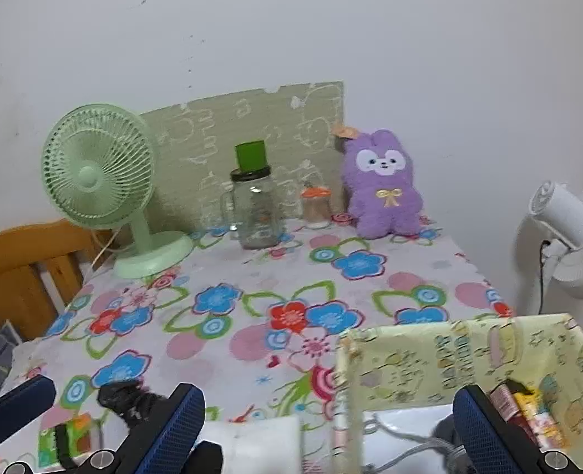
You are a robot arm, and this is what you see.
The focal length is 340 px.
Question: How far does the camera sit from the spot at pixel (379, 164)?
Answer: 60.4 cm

Question: What's the difference between how far the spot at pixel (218, 31) is and how far the spot at pixel (119, 132) is from the camera?
Answer: 13.0 cm

Question: camera to the spot at pixel (107, 64) distance pls
Answer: 60.3 cm

Question: Is it more than 50 cm from the camera to the spot at pixel (234, 432)?
Answer: no

Question: Who's farther from the camera here, the spot at pixel (166, 405) or the spot at pixel (389, 112)?
Answer: the spot at pixel (389, 112)

